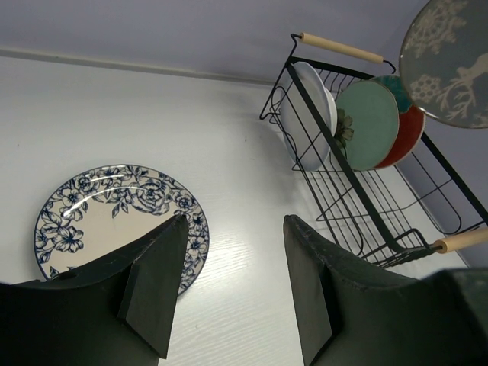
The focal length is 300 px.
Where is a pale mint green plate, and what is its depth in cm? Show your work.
Location: (367, 130)
Edges: (367, 81), (367, 169)
Size in pixels = 169 − 81 = 88 px
Actual size ≈ 19.0 cm
Distance = focal length × actual size / size in pixels = 300 × 19.0 / 88 = 64.8 cm
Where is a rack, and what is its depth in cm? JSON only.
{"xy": [361, 198], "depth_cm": 43.3}
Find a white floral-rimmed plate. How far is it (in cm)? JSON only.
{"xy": [107, 206], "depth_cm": 40.8}
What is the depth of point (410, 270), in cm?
60.5
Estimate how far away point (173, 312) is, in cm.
12.2
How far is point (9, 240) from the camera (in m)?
0.341
